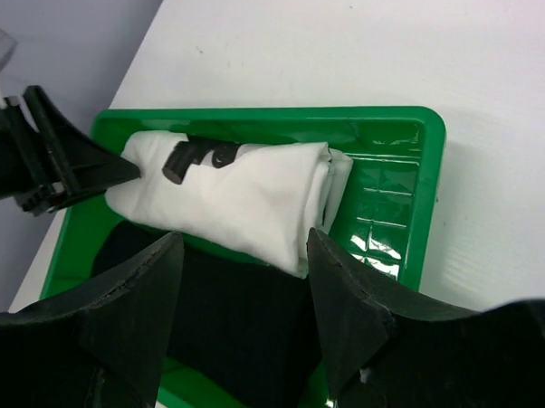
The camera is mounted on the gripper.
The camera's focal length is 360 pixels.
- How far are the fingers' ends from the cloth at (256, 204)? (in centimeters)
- 12.5 centimeters
